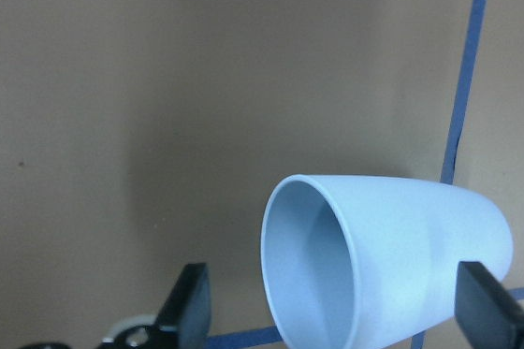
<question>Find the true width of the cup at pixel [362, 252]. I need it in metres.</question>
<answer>0.070 m</answer>
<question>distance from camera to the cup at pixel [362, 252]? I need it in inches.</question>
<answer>6.1 in</answer>
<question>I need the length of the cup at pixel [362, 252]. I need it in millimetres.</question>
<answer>119 mm</answer>
